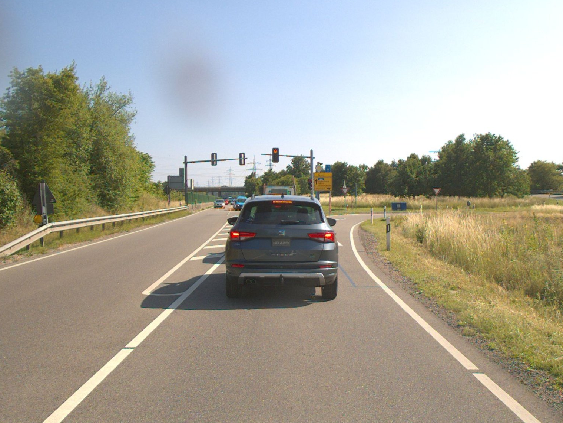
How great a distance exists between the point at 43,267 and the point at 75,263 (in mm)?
889

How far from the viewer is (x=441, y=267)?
14.4 meters

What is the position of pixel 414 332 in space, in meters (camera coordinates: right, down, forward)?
(1.62, 1.40, 7.24)

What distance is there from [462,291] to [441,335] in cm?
363

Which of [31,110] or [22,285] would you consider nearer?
[22,285]

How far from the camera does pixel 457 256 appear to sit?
1675 cm

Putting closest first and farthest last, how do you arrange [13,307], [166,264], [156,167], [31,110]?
[13,307]
[166,264]
[31,110]
[156,167]

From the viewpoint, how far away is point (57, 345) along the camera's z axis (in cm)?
653

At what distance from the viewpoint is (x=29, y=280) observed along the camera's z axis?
38.2ft

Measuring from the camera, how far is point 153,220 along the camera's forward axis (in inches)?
1539

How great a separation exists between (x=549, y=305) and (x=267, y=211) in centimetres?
483

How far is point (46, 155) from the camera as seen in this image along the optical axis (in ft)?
86.4

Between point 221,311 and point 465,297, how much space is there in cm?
403

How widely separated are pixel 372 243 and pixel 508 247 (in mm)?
8829

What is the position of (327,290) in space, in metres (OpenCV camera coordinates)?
(0.71, 1.18, 9.33)

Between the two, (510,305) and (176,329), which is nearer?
(176,329)

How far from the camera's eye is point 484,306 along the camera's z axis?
881 cm

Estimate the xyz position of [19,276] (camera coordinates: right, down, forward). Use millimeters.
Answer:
(-5232, 1232, 12143)

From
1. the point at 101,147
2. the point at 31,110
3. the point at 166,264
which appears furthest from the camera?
the point at 101,147

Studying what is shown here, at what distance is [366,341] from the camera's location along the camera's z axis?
21.9 feet

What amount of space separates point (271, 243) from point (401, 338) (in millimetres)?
2840

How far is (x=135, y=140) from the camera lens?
40.7 metres

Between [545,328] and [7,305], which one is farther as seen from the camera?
[7,305]
